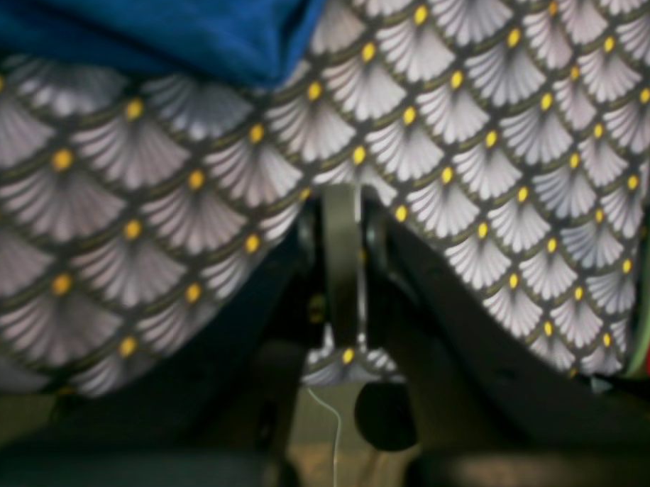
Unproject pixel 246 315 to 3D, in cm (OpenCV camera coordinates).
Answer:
(-1.4, 1.3, 7.2)

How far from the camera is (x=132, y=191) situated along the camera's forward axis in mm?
136

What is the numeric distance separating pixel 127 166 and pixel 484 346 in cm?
12.5

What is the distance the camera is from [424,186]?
15.8 centimetres

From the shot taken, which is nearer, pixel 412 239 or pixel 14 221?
pixel 412 239

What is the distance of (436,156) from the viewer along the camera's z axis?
157 millimetres

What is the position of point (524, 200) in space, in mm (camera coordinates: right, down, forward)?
(89, -19, 166)

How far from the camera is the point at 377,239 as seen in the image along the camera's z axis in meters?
0.091

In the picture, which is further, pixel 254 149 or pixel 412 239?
pixel 254 149

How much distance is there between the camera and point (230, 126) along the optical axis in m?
0.140

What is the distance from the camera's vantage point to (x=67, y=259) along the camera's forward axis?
13.3 centimetres

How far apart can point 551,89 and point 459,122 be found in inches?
1.76

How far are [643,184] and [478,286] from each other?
0.331 feet

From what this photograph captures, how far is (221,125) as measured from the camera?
139mm

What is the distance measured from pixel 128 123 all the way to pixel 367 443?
37.86 inches

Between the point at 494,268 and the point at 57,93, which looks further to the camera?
the point at 494,268

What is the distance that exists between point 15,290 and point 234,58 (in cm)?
10.1

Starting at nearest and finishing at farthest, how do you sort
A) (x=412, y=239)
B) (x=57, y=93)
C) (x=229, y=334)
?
(x=229, y=334) → (x=412, y=239) → (x=57, y=93)

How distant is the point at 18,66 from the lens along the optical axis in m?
0.125

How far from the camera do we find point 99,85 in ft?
0.428

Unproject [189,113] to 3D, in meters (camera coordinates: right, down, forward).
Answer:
(-0.046, -0.045, 0.137)

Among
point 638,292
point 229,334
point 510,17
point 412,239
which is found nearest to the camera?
point 229,334

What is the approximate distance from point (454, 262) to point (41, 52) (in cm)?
16.1
